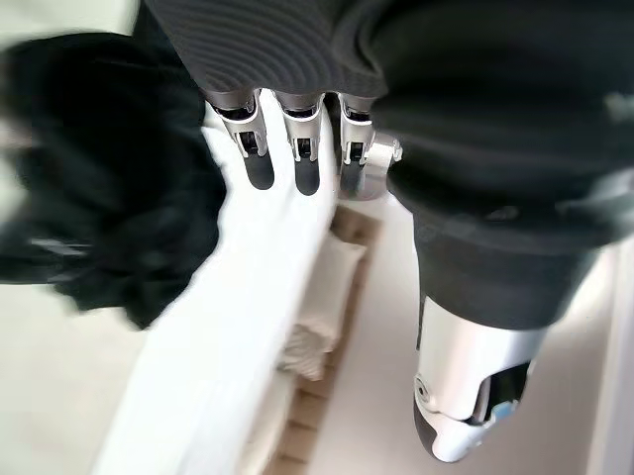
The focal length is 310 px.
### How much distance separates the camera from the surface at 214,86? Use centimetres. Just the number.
9.3

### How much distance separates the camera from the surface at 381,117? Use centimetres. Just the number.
6.3

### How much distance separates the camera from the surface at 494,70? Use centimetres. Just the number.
4.7

